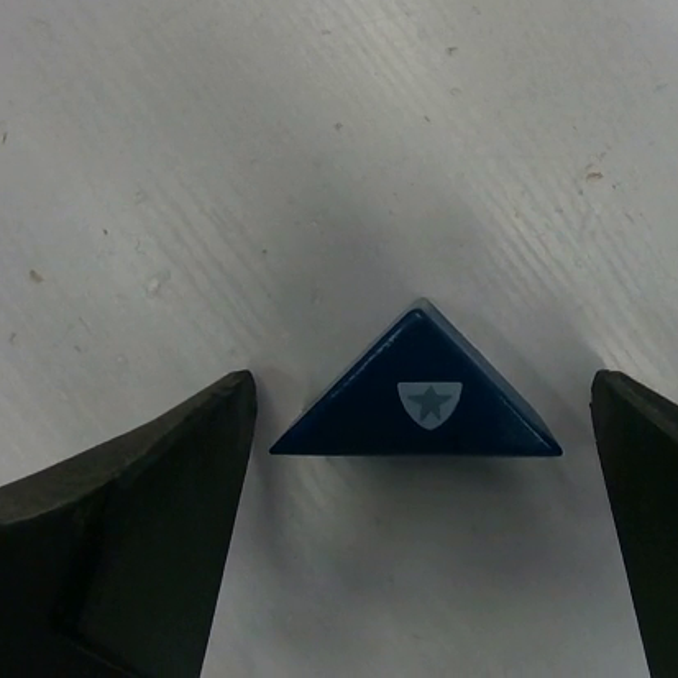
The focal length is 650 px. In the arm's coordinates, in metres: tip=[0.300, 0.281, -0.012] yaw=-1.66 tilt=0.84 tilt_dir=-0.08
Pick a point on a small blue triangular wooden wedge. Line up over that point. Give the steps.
Small blue triangular wooden wedge: pixel (417, 412)
Going straight down, the gripper lands at: (427, 371)
Gap right in the picture ≈ -0.002 m
Gap up in the picture ≈ -0.003 m
Picture right, in the arm's axes = (cos(yaw), sin(yaw)) = (cos(-1.66), sin(-1.66)) = (-0.089, -0.996)
Picture up, in the arm's axes = (-sin(yaw), cos(yaw)) = (0.996, -0.089)
Move = gap right × picture right + gap up × picture up = -0.002 × (-0.089, -0.996) + (-0.003) × (0.996, -0.089) = (-0.003, 0.002) m
Target = tip + move = (0.300, 0.281) + (-0.003, 0.002) = (0.297, 0.283) m
Length of the move = √((-0.003)² + 0.002²) = 0.004 m
Lined up already (within 0.02 m)? 0.004 < 0.02, so yes
